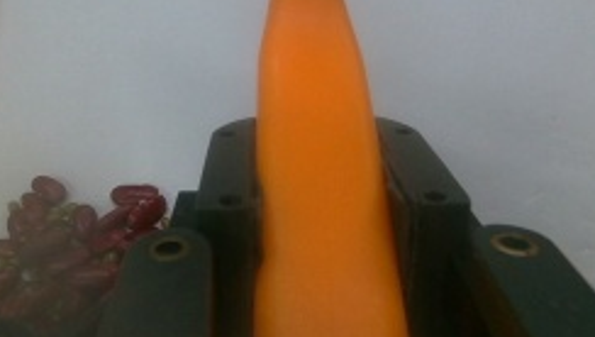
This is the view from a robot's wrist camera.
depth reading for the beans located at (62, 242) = 6.9 inches
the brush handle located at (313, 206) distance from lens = 3.3 inches
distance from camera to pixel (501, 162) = 7.2 inches
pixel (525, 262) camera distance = 2.7 inches
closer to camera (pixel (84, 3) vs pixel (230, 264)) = Pixel (230, 264)
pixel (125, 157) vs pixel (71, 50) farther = Pixel (71, 50)
